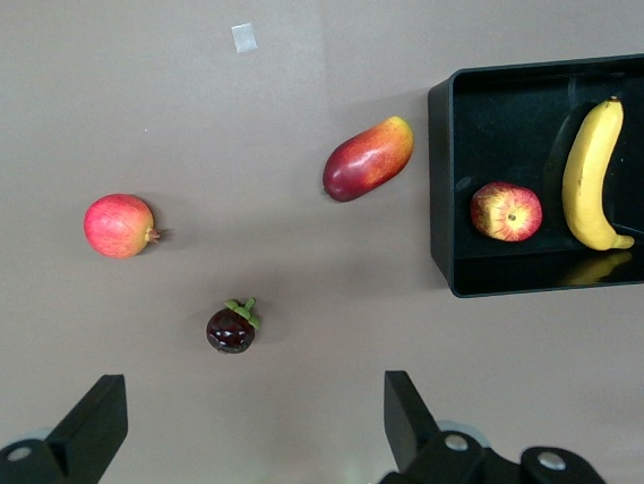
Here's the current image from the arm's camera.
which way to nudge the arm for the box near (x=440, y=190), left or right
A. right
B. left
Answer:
A
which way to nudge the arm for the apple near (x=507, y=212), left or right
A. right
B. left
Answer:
A
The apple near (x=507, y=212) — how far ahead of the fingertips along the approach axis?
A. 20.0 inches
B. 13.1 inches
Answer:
B
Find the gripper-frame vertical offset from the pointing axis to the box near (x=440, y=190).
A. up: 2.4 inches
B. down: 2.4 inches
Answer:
A
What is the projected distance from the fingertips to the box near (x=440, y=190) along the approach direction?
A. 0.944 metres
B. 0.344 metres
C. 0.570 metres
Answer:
B
